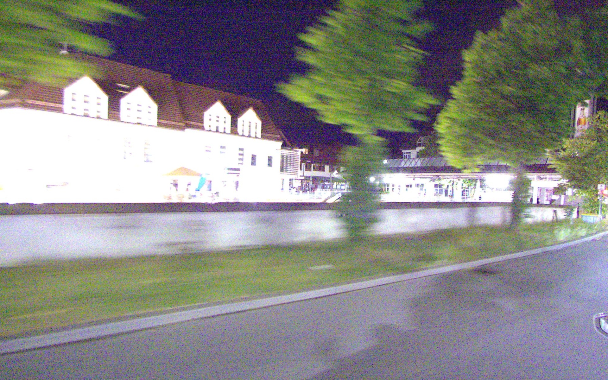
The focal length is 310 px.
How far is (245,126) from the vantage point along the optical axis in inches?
1453

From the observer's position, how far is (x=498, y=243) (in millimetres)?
8472

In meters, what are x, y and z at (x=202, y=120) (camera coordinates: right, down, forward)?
(-11.54, -7.59, 34.52)

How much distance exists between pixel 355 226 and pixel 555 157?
1420cm

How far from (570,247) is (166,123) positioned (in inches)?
1232

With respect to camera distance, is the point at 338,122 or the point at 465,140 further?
the point at 465,140

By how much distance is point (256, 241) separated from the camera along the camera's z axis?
274 inches

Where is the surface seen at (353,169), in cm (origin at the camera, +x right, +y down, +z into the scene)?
(101, -47, 666)

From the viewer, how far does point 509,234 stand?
10.0 m

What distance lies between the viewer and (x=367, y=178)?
643cm

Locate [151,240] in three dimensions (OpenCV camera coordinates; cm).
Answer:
(-291, 88, 588)

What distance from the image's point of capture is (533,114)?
1028 centimetres

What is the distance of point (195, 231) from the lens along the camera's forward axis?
246 inches

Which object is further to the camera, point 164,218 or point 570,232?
point 570,232

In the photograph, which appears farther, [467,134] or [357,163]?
[467,134]

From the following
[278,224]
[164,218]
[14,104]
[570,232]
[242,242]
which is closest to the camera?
[164,218]

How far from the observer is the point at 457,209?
37.4ft

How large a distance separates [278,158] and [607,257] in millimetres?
35017

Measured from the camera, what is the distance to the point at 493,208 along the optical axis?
13210 mm

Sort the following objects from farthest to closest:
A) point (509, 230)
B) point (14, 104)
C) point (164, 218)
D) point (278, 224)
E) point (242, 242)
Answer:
point (14, 104)
point (509, 230)
point (278, 224)
point (242, 242)
point (164, 218)

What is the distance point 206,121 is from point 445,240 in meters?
30.7

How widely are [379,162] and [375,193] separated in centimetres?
63

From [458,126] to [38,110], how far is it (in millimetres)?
29702
